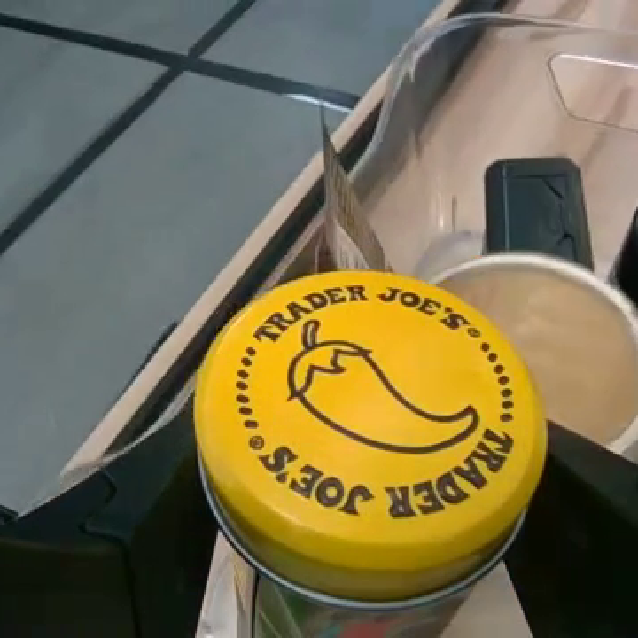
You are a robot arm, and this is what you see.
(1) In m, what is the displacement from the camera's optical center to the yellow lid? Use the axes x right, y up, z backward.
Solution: (0.008, -0.012, -0.072)
